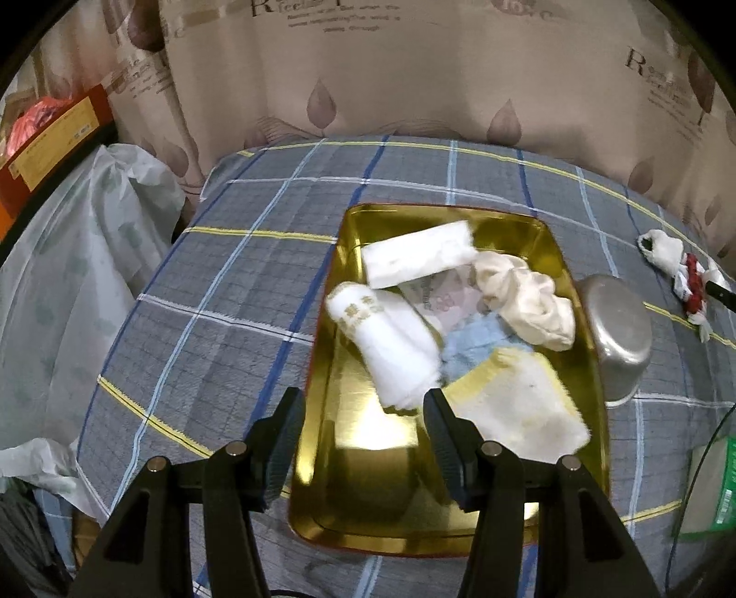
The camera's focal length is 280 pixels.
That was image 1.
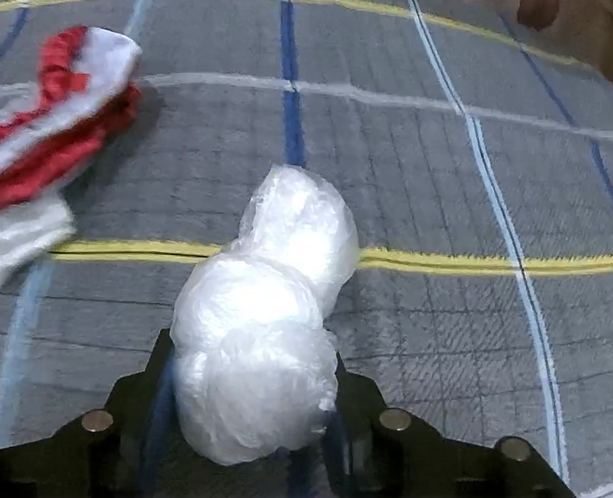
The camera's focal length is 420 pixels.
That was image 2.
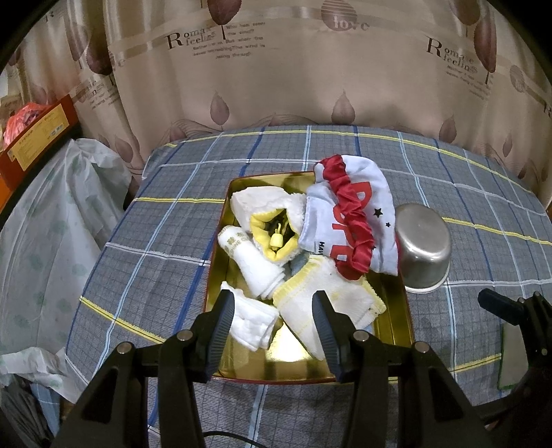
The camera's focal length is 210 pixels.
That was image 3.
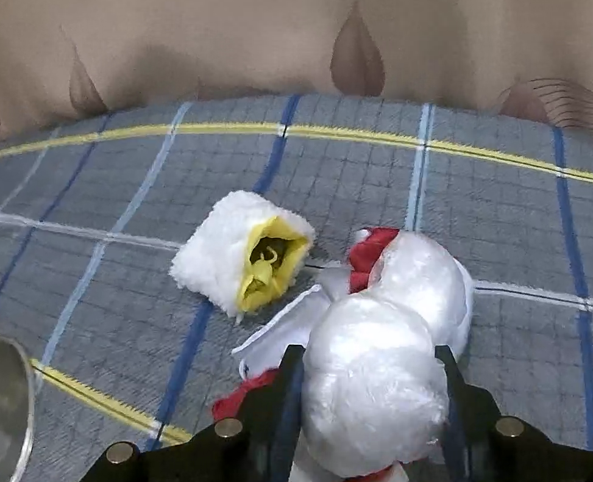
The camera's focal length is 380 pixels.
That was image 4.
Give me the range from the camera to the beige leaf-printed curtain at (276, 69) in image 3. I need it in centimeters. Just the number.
32.6
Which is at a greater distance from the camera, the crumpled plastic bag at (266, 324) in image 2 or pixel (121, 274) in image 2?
pixel (121, 274) in image 2
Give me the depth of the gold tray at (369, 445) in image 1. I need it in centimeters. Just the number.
16.6
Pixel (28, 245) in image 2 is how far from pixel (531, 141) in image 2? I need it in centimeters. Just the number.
26.8
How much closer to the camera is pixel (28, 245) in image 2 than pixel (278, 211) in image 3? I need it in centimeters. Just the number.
5.4
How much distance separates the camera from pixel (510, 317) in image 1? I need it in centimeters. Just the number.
14.6
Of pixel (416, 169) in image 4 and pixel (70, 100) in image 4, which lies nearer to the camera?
pixel (416, 169) in image 4
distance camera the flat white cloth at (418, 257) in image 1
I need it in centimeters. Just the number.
16.1
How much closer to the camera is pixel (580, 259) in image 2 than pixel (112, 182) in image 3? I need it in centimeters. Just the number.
44.8
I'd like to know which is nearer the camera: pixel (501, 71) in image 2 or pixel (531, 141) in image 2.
pixel (531, 141) in image 2
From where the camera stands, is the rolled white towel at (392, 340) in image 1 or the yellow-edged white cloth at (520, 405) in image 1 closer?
yellow-edged white cloth
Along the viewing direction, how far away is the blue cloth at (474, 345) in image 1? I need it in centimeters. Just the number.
15.3
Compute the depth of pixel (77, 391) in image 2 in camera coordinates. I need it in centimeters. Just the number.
11.7
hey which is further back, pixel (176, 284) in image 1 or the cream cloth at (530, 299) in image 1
pixel (176, 284) in image 1
